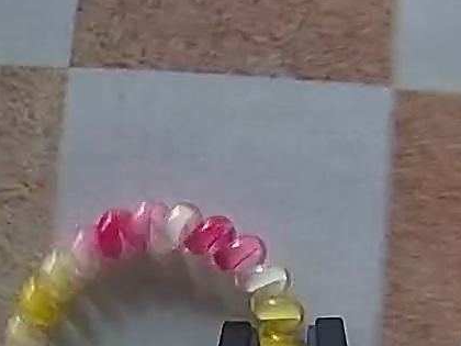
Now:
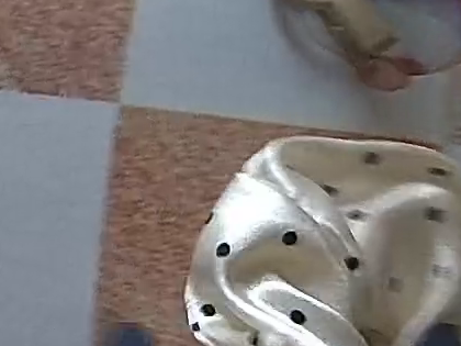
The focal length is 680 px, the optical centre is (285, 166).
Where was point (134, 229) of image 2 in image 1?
[416, 204]
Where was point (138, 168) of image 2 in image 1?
[418, 146]
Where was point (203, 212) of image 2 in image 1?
out of view
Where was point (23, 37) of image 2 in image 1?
[292, 26]
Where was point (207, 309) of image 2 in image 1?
out of view
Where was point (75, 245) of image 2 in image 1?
[361, 224]
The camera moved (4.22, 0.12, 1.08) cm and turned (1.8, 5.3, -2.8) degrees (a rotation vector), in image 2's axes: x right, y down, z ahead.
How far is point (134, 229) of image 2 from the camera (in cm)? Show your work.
In image 1: (416, 204)
Lens distortion: small
Corrected for the turn = (416, 204) rotated by (-1.8, -5.3, 2.8) degrees = (349, 230)
Parallax in x = 349 - 134 = 215 px
Pixels from centre = 349 - 285 = 64 px
Depth = (focal length · move right - pixels from centre · move ahead) / parallax = (680 · 4.22 - 64 · 1.08) / 215 = (2869.6 - 69.12) / 215 = 2800.48 / 215 = 13.0 cm
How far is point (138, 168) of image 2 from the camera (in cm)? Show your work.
In image 1: (418, 146)
Lens distortion: small
Corrected for the turn = (418, 146) rotated by (-1.8, -5.3, 2.8) degrees = (354, 172)
Parallax in x = 354 - 138 = 216 px
Pixels from centre = 354 - 285 = 69 px
Depth = (focal length · move right - pixels from centre · move ahead) / parallax = (680 · 4.22 - 69 · 1.08) / 216 = (2869.6 - 74.52) / 216 = 2795.08 / 216 = 12.9 cm
